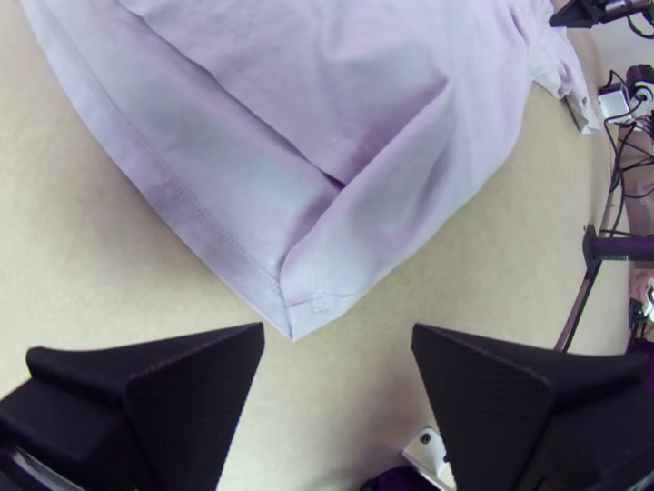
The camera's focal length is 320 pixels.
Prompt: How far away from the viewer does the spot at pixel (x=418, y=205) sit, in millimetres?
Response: 175 millimetres.

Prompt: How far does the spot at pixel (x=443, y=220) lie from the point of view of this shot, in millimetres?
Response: 182 millimetres.

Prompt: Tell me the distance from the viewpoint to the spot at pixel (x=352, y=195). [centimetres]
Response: 15.8 centimetres.

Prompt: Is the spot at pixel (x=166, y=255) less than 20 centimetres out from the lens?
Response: Yes.

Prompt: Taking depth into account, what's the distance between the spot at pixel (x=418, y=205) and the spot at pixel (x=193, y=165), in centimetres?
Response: 12.2 centimetres.

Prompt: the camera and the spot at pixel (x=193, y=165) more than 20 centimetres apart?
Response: No.

